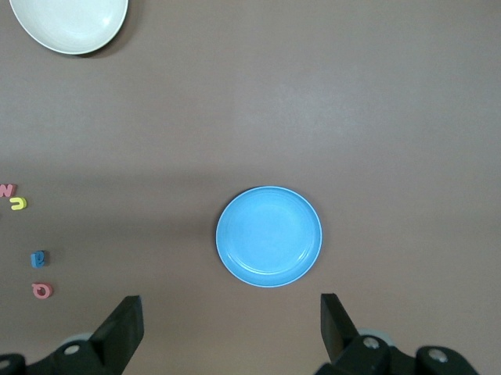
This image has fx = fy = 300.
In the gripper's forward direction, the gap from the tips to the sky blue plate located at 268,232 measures 41.1 centimeters.
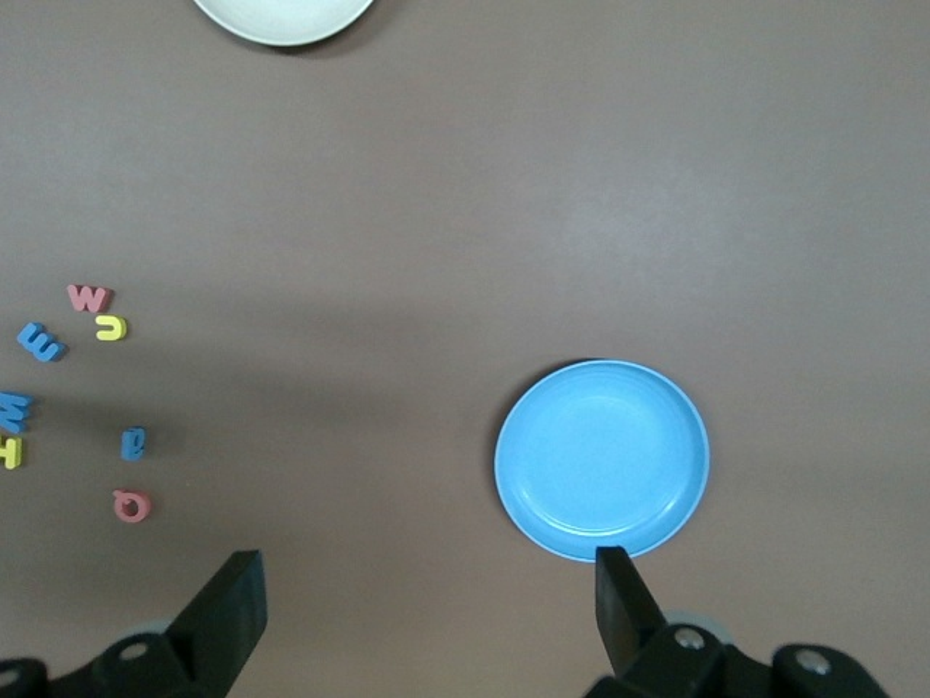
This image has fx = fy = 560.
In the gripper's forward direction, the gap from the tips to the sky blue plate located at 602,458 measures 36.7 centimeters.
